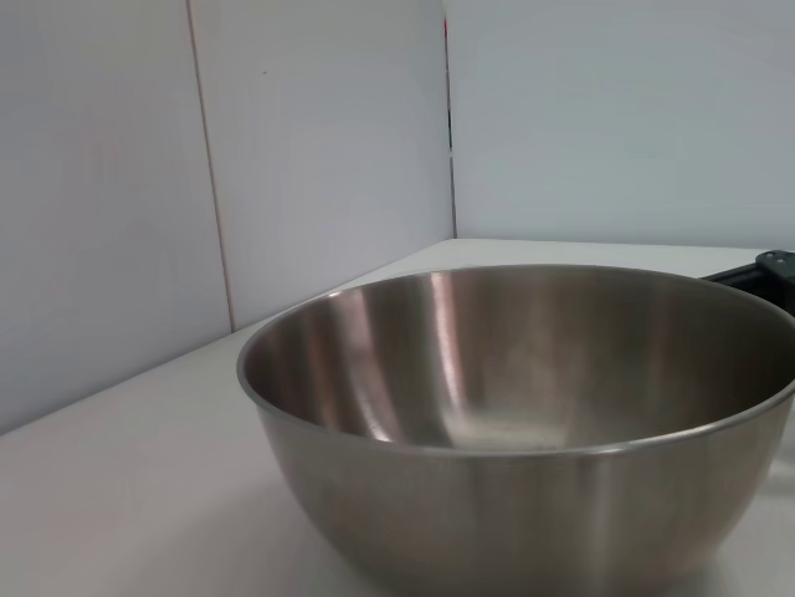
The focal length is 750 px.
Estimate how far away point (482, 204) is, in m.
0.916
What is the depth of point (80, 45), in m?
0.495
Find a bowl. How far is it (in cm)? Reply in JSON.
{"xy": [521, 423], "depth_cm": 40.8}
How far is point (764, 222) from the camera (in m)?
0.758
